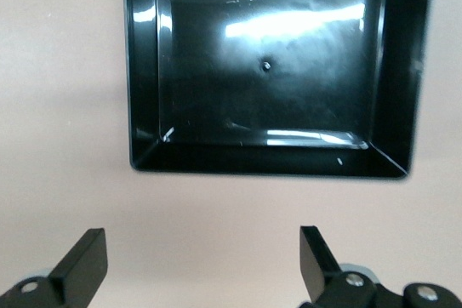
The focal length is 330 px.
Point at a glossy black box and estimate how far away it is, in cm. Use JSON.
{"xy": [272, 64], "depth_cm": 45.0}
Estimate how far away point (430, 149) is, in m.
0.458
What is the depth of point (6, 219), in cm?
52.3
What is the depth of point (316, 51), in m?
0.443
